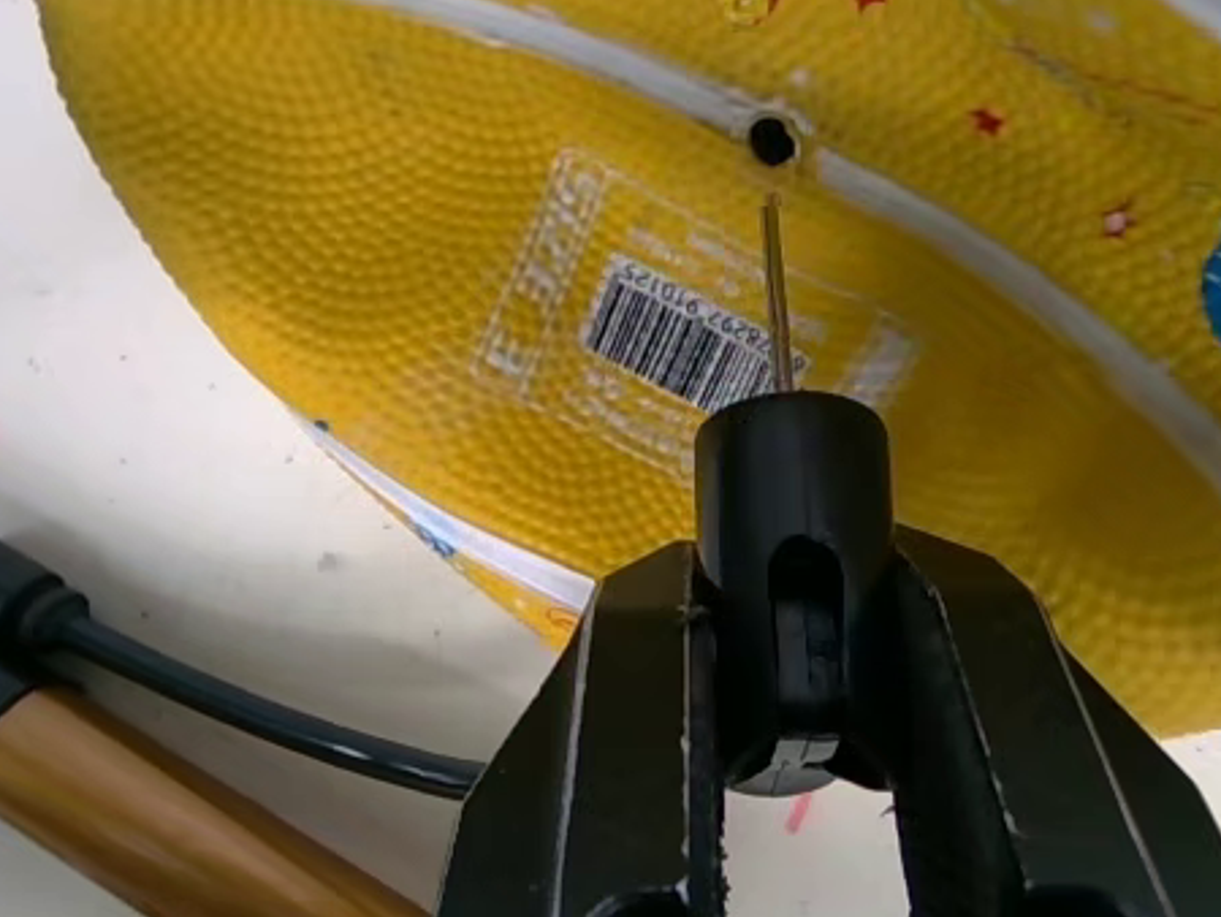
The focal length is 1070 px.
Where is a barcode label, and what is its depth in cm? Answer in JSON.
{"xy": [660, 332], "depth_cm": 13.8}
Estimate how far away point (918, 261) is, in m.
0.12
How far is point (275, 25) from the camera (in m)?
0.12
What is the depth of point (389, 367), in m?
0.13
